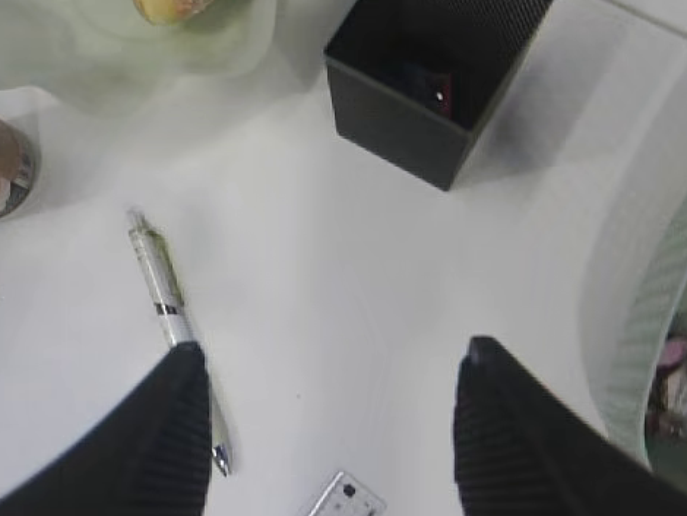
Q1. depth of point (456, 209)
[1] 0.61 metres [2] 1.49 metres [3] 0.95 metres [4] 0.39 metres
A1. 4

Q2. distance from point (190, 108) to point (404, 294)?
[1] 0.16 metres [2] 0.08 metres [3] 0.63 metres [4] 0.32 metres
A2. 1

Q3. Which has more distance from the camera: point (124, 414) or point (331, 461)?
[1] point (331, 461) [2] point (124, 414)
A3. 1

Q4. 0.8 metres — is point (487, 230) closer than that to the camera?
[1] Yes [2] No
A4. 1

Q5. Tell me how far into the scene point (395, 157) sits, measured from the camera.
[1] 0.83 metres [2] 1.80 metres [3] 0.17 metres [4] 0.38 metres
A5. 4

